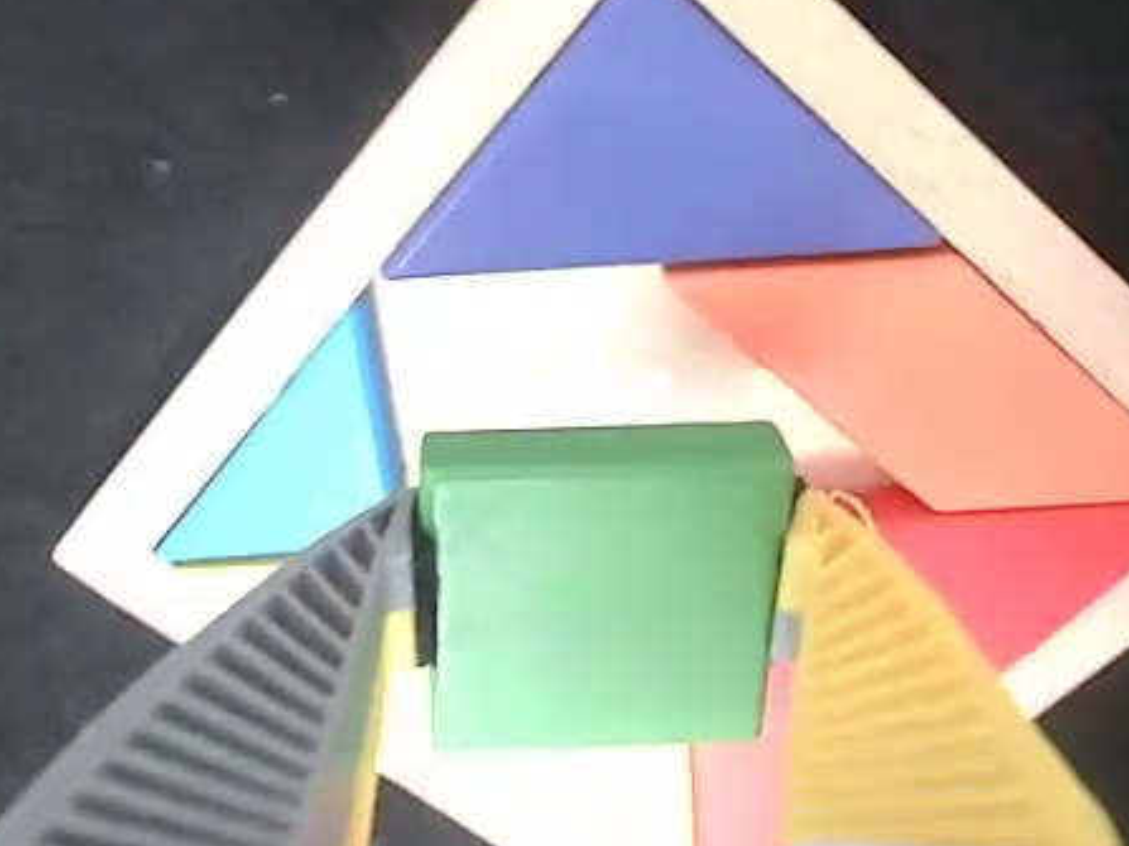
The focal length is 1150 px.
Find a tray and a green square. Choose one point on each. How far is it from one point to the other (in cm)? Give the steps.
Tray: at (377, 205), depth ≈ 13.7 cm
Green square: at (602, 609), depth ≈ 11.7 cm
Offset across the image ≈ 5.1 cm
Depth offset = 13.7 − 11.7 = 2.0 cm
Distance = √(offset across the image² + depth offset²) = √(5.1² + 2.0²) = 5.5 cm
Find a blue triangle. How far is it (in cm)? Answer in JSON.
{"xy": [652, 142], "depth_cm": 13.0}
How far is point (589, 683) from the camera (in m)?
0.120
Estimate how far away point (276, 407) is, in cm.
14.8
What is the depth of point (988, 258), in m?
0.134
